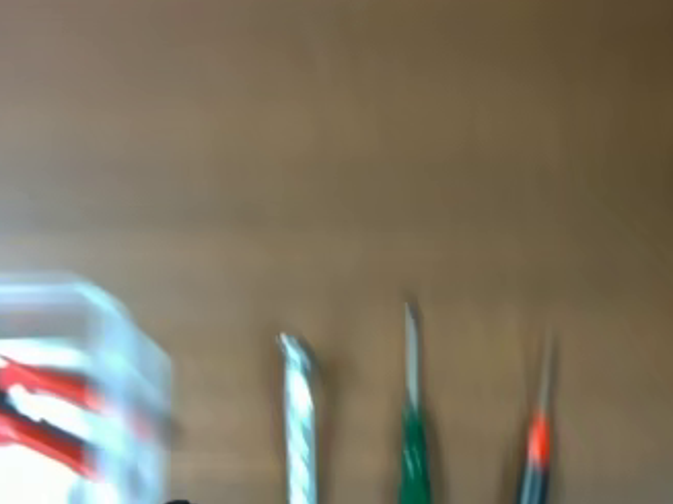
(1) How long would a straight line from the point at 217,463 to the point at 208,31 be?
(1) 144 mm (2) 36 mm (3) 288 mm (4) 72 mm
Solution: 3
(2) depth from camera for the point at 239,383
(1) 120 mm (2) 66 mm (3) 219 mm (4) 401 mm
Solution: 4
(3) Does the point at 217,463 lie beyond 700 mm of the camera?
(1) No (2) Yes
Solution: 1
(4) What's the z-distance of the point at 597,245 from the camera?
(1) 195 mm (2) 839 mm (3) 405 mm
Solution: 3
(5) closer to camera: the point at 464,490 or the point at 534,21?
(1) the point at 464,490 (2) the point at 534,21
Solution: 1
(6) What's the camera depth reading for the point at 581,229?
(1) 625 mm (2) 956 mm (3) 268 mm (4) 409 mm
Solution: 4
(7) What is the true 3D distance from the point at 464,490 to the point at 581,229?
(1) 544 mm (2) 101 mm (3) 310 mm (4) 177 mm
Solution: 4
